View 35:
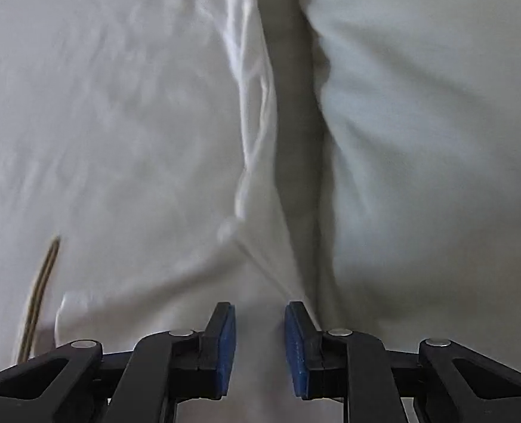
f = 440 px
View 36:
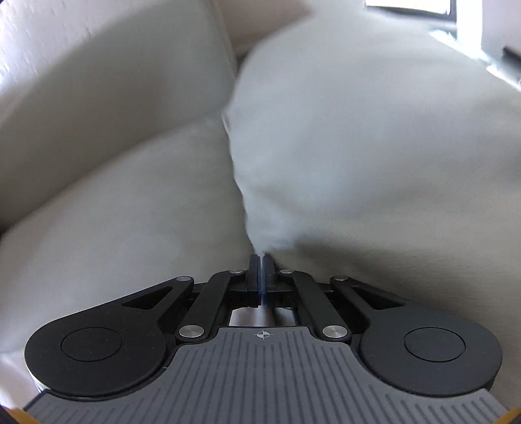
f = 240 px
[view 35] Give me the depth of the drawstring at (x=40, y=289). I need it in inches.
Approx. 5.9 inches.
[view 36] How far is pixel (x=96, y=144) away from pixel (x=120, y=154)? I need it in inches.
Approx. 1.7 inches.
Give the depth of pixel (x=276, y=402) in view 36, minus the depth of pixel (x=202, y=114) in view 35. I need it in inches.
-5.3 inches.
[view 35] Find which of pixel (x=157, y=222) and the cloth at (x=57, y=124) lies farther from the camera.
The cloth at (x=57, y=124).
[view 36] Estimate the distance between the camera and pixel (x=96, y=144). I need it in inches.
Approx. 10.5 inches.
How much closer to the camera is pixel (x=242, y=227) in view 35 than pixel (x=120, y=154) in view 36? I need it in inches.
5.1 inches.
